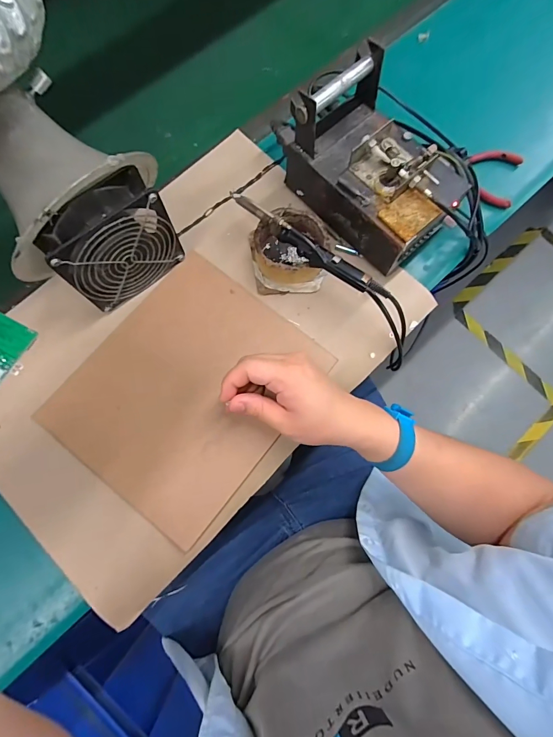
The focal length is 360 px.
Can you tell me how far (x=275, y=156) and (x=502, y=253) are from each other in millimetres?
1156

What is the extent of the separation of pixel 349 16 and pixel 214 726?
2.840ft

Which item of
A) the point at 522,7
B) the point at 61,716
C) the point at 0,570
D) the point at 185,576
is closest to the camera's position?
the point at 0,570

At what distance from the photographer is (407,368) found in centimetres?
127.5

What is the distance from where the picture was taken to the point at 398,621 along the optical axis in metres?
0.28

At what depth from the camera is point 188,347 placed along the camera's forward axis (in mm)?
415

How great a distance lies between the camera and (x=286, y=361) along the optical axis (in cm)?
34.2

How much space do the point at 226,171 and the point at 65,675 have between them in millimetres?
926

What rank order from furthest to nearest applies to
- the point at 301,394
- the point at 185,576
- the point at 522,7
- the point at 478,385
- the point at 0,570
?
the point at 478,385 → the point at 522,7 → the point at 185,576 → the point at 0,570 → the point at 301,394

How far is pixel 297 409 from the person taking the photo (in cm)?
34.1

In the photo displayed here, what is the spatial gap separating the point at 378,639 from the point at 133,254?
40.6 cm

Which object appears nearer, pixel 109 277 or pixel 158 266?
pixel 109 277

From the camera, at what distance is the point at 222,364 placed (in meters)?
0.41

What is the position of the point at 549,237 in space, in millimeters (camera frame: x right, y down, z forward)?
(996, -477, 1322)

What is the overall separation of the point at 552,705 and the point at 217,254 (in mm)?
458

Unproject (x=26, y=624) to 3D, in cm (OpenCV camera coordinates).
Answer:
(-24.9, 25.5, 36.0)

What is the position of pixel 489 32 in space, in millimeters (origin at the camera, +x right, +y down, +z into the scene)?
(334, -527, 568)

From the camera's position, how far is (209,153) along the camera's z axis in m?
0.49

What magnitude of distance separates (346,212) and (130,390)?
1.014ft

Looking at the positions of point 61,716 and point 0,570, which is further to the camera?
point 61,716

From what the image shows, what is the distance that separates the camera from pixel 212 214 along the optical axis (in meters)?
0.46

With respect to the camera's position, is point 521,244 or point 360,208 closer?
point 360,208

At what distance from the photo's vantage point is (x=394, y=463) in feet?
1.24
